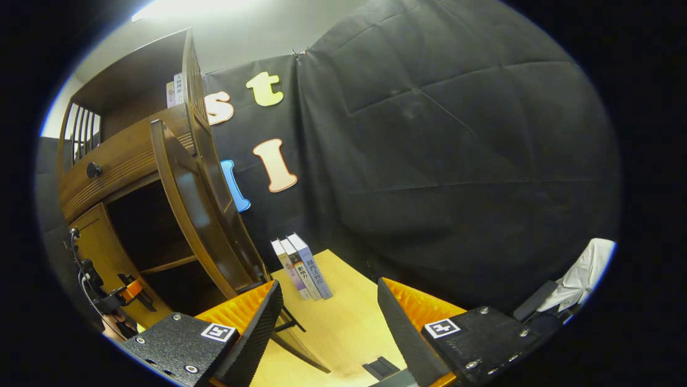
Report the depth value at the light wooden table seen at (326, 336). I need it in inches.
Its depth is about 15.0 in.

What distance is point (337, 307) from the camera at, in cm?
Point (337, 307) sits about 50.0 cm away.

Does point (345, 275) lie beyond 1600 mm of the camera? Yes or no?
no

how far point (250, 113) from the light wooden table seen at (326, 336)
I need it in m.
My estimate is 1.222 m.

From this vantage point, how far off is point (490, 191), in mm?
458 mm, roughly.

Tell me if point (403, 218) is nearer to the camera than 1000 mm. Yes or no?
yes

